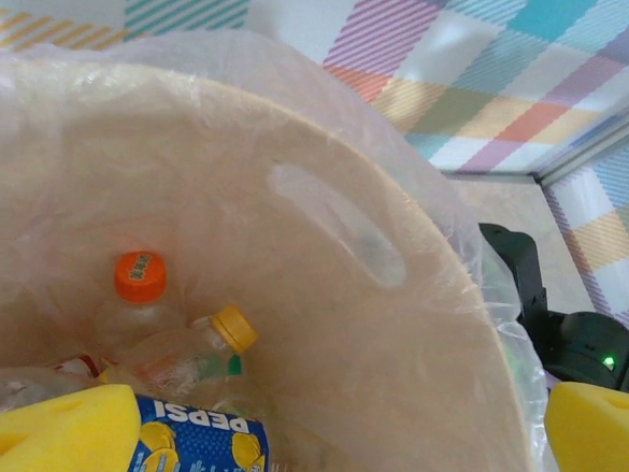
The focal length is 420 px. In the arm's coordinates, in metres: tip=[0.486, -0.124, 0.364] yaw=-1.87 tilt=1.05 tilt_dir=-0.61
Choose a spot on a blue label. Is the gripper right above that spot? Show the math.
Blue label: pixel (195, 455)
Where the gripper would land: (203, 451)
Offset right in the image ≈ -0.004 m
Offset up in the image ≈ -0.002 m
Image right, in the arm's axes = (cos(yaw), sin(yaw)) = (cos(-1.87), sin(-1.87)) = (-0.295, -0.956)
Image up, in the arm's axes = (-sin(yaw), cos(yaw)) = (0.956, -0.295)
Move = offset right × image right + offset up × image up = -0.004 × (-0.295, -0.956) + (-0.002) × (0.956, -0.295) = (-0.001, 0.004) m
New position = tip + move = (0.486, -0.124) + (-0.001, 0.004) = (0.485, -0.120) m
Length of the move = √((-0.001)² + 0.004²) = 0.004 m
Lined up (within 0.02 m)? 0.004 < 0.02, so yes
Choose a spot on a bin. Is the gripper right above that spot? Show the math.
Bin: pixel (273, 218)
Where the gripper would land: (203, 451)
Offset right in the image ≈ 0.013 m
Offset up in the image ≈ 0.114 m
Image right, in the arm's axes = (cos(yaw), sin(yaw)) = (cos(-1.87), sin(-1.87)) = (-0.295, -0.956)
Image up, in the arm's axes = (-sin(yaw), cos(yaw)) = (0.956, -0.295)
Move = offset right × image right + offset up × image up = 0.013 × (-0.295, -0.956) + 0.114 × (0.956, -0.295) = (0.105, -0.046) m
New position = tip + move = (0.486, -0.124) + (0.105, -0.046) = (0.591, -0.170) m
Length of the move = √(0.105² + (-0.046)²) = 0.115 m
Lined up (within 0.02 m)? 0.115 ≥ 0.02, so no
